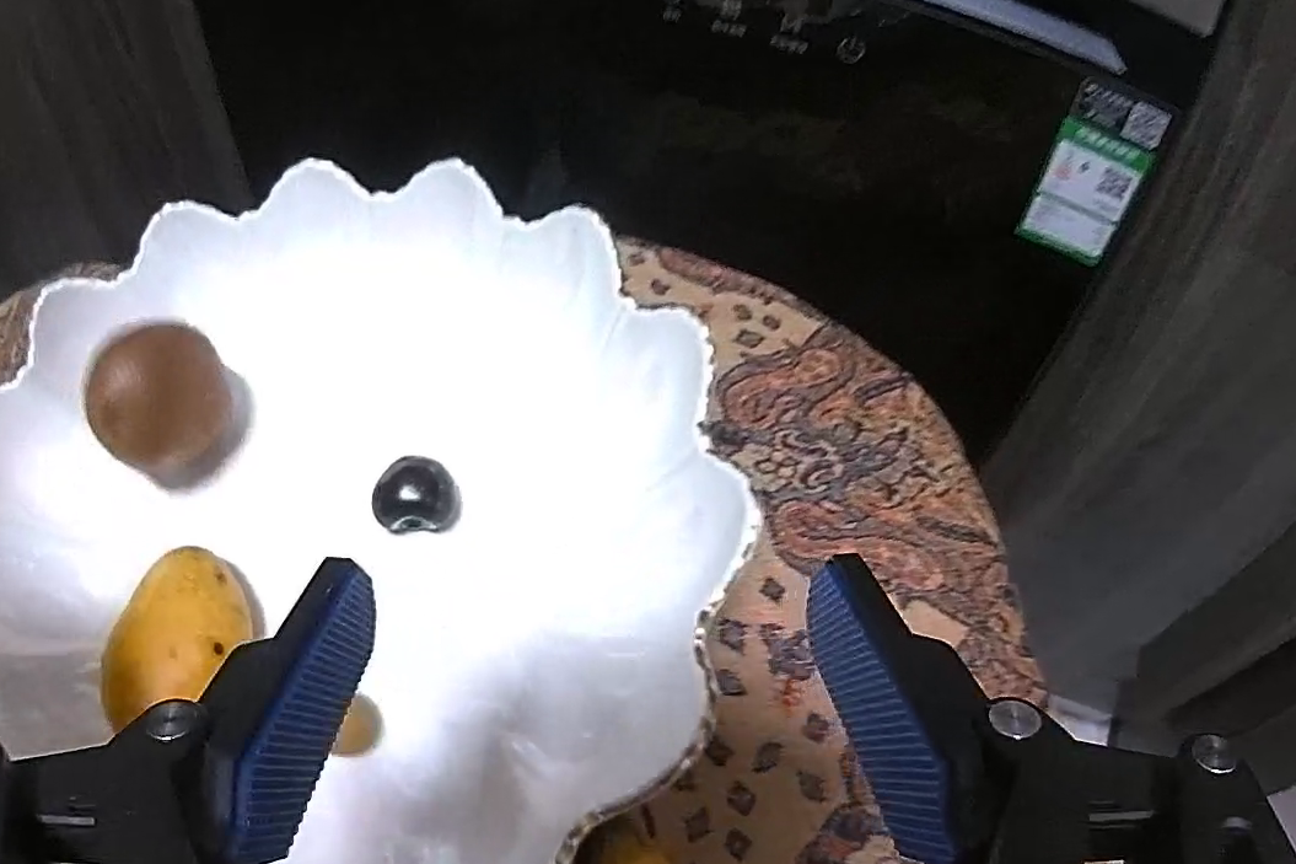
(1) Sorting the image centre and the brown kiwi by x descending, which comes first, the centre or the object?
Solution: the centre
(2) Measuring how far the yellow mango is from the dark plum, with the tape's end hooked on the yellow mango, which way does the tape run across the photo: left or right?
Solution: right
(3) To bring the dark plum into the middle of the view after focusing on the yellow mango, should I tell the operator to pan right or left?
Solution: right
